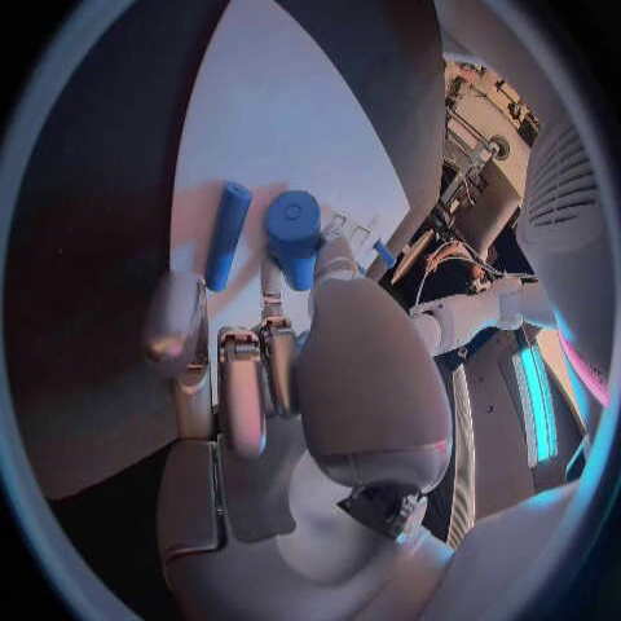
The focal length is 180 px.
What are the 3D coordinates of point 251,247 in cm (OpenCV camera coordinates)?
(-3.9, -3.6, 11.8)

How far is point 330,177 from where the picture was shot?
120mm

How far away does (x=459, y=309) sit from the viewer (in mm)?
338

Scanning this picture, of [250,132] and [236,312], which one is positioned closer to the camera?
[250,132]

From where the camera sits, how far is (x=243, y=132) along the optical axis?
0.207 ft

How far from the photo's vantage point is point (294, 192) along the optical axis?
0.106m

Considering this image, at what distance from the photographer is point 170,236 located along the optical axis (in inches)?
2.78

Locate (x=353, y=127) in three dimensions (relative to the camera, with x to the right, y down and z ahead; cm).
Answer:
(3.4, -10.6, 9.7)

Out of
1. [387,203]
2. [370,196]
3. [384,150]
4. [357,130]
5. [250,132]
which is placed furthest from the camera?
[387,203]

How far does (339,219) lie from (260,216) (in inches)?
2.80

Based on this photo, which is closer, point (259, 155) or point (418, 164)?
point (259, 155)

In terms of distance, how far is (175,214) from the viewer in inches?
2.59

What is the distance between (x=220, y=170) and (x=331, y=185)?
0.089m

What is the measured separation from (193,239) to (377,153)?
163 millimetres

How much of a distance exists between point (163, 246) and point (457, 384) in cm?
312.8

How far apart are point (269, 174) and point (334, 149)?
5.2cm

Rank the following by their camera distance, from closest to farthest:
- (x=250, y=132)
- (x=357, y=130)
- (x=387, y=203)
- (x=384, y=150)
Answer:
1. (x=250, y=132)
2. (x=357, y=130)
3. (x=384, y=150)
4. (x=387, y=203)

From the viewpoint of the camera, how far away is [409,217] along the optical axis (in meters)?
0.365

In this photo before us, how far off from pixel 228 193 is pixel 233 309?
96 millimetres

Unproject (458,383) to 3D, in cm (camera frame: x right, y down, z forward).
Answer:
(227.9, 87.5, 192.4)

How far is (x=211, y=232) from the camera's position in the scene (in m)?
0.087

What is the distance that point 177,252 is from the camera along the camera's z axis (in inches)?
3.11

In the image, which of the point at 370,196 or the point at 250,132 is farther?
the point at 370,196
